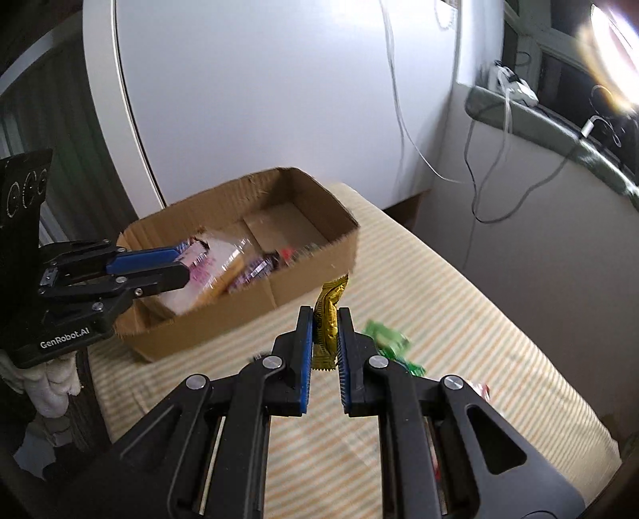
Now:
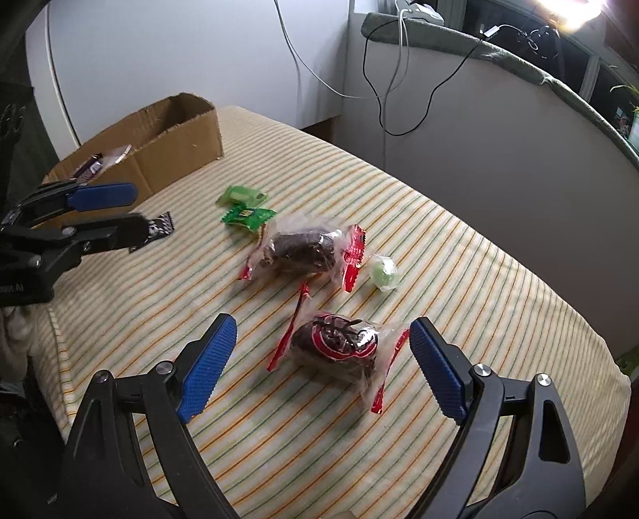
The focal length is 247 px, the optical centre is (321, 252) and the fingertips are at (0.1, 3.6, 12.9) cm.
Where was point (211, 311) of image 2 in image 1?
[366, 455]
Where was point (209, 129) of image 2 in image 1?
[349, 248]
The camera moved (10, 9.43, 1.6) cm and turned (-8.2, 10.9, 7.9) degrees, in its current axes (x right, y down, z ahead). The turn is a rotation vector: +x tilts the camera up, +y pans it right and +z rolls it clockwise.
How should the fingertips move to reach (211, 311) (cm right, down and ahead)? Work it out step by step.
Match in image 1: (366, 455)
Lens distortion: too large to triangulate
Estimated depth ~ 15.1 cm
Right of the camera ~ -7.4 cm
Down from the camera ~ 4.0 cm
From the fingertips = (right, down, depth) - fingertips = (-7.4, 4.0, 15.1) - (0.1, 3.6, 12.9) = (-7.5, 0.4, 2.2) cm
Between the fingers? no
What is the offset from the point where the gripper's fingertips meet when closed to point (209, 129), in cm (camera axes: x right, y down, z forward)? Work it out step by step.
Match in image 1: (349, 248)
Lens distortion: too large to triangulate
Estimated depth ~ 22.1 cm
Right of the camera ~ -11.9 cm
Down from the camera ~ -13.2 cm
From the fingertips = (right, down, depth) - fingertips = (-11.9, -13.2, 22.1) - (0.1, 3.6, 12.9) = (-12.0, -16.8, 9.2) cm
Between the fingers? no
